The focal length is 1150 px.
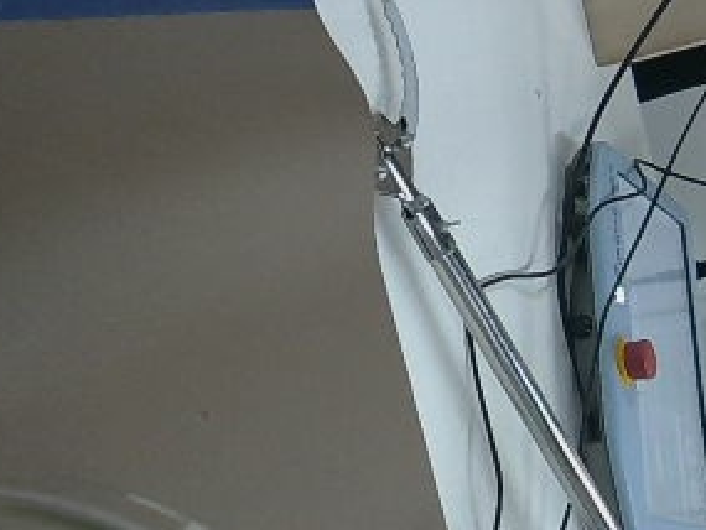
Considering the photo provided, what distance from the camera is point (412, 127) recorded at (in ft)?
2.16

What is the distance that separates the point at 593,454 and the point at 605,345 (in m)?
0.08

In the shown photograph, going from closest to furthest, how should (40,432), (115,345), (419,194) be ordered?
(40,432) → (115,345) → (419,194)

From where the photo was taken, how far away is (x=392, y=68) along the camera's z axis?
679 millimetres

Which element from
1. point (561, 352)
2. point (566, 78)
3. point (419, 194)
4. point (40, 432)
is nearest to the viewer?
point (40, 432)

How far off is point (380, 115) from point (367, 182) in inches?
8.57

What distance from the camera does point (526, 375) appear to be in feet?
2.20

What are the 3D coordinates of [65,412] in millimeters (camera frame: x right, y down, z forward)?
(-71, 37, 284)

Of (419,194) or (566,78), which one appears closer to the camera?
(419,194)

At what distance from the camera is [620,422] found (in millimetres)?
803

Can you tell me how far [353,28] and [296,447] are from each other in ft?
1.13

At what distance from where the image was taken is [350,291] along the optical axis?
0.41 m

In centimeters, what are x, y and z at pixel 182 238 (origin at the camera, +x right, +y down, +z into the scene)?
(-5.0, -0.8, 33.3)

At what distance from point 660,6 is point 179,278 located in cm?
67.4

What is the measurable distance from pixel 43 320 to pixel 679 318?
0.76 m

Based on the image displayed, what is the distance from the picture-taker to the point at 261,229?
0.37 m

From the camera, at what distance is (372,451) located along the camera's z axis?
15.78 inches

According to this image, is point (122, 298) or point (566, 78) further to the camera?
point (566, 78)

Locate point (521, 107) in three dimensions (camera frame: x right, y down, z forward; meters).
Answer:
(0.121, -0.113, 0.834)

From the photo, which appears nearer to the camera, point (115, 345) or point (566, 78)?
point (115, 345)

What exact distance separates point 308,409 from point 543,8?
61.5cm

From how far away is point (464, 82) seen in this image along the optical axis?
2.495ft

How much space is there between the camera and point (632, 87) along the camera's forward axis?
3.440ft
